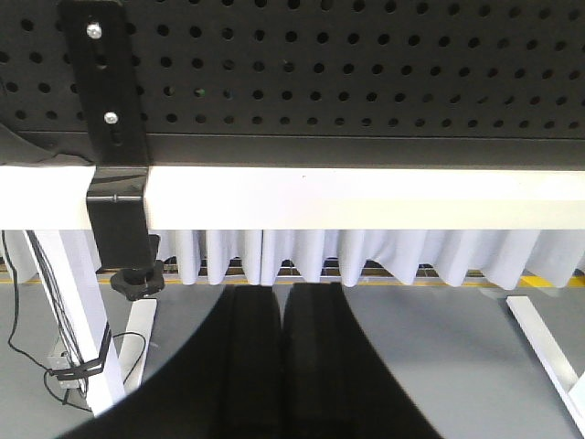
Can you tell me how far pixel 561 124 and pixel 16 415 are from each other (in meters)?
1.153

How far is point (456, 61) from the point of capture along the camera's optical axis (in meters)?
0.247

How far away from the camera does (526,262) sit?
1281 millimetres

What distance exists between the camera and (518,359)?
1193 mm

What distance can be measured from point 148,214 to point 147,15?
106 mm

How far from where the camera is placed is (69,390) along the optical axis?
103.4 centimetres

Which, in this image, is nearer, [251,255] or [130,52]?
[130,52]

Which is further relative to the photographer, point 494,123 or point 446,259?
point 446,259

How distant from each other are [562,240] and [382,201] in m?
1.295

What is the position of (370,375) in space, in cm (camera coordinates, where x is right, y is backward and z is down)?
(1.5, -7.6, 3.0)

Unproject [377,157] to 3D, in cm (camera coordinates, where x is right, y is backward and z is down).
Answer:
(5.9, -28.0, -2.6)

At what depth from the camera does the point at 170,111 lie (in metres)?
0.249

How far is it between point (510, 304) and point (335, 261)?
20.23 inches

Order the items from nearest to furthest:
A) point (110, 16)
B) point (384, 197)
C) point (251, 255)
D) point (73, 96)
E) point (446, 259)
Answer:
point (110, 16)
point (73, 96)
point (384, 197)
point (251, 255)
point (446, 259)

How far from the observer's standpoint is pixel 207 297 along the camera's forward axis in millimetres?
1295

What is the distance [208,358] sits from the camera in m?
0.081

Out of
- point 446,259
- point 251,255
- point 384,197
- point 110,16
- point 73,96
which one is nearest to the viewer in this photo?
point 110,16

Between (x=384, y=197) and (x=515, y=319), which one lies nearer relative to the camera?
(x=384, y=197)

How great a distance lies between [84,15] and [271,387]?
202mm

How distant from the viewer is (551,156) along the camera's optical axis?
0.956 ft

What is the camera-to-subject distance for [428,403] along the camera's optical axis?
1.075m

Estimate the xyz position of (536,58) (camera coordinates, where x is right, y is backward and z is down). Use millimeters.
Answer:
(140, -251, -77)
